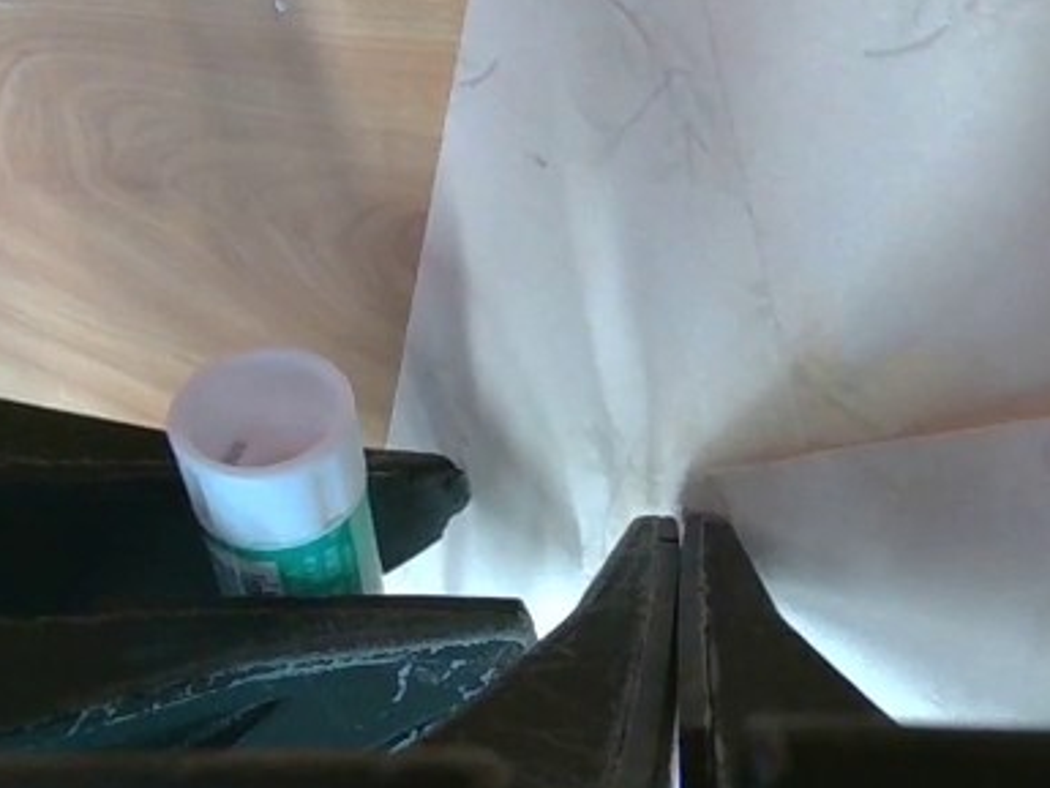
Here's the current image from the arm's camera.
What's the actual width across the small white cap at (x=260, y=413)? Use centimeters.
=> 1.9 cm
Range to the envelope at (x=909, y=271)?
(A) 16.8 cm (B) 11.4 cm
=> B
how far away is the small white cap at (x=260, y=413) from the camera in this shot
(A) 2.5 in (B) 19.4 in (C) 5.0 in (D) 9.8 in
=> C
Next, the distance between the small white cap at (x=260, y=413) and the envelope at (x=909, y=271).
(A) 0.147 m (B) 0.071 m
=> B
